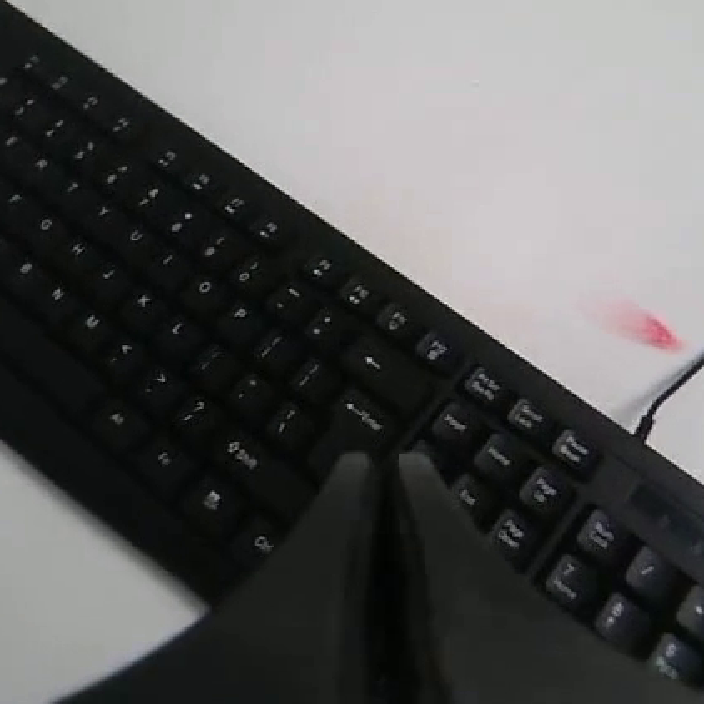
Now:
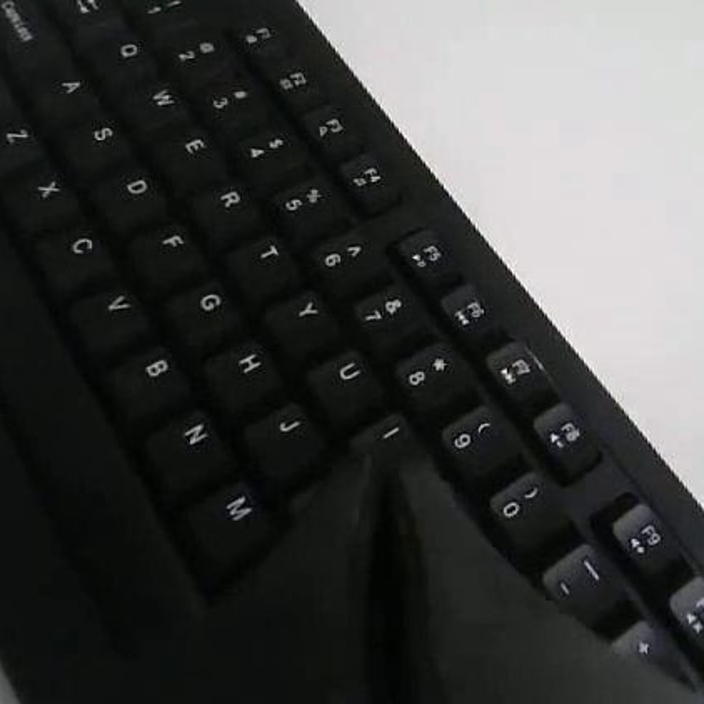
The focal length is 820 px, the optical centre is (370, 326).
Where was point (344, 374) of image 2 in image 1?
[130, 238]
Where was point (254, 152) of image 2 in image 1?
[47, 133]
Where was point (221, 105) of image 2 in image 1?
[20, 112]
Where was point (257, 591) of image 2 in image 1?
on the gripper
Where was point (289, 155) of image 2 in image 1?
[69, 128]
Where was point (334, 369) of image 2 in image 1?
[123, 237]
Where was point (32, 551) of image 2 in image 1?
out of view
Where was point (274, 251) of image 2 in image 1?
[73, 185]
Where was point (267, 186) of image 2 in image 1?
[60, 149]
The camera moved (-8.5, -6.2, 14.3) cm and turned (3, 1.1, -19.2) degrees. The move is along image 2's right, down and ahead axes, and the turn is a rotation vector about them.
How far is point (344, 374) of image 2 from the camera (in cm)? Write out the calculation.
Same point in image 1: (130, 238)
Lens distortion: small
Without the rotation = (130, 238) rotated by (-3, -1.1, 19.2) degrees = (150, 204)
Shift in x = 150 − 344 = -194 px
Pixels from centre = 150 − 370 = -220 px
Depth = (focal length × move right − pixels from centre × move ahead) ÷ shift = (820 × (-8.5) − (-220) × 14.3) ÷ (-194) = (-6970 − (-3146)) ÷ (-194) = -3824 ÷ (-194) = 19.7 cm
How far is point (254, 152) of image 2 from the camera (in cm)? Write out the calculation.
Same point in image 1: (47, 133)
Lens distortion: small
Without the rotation = (47, 133) rotated by (-3, -1.1, 19.2) degrees = (108, 79)
Shift in x = 108 − 254 = -146 px
Pixels from centre = 108 − 370 = -262 px
Depth = (focal length × move right − pixels from centre × move ahead) ÷ shift = (820 × (-8.5) − (-262) × 14.3) ÷ (-146) = (-6970 − (-3746.6)) ÷ (-146) = -3223.4 ÷ (-146) = 22.1 cm
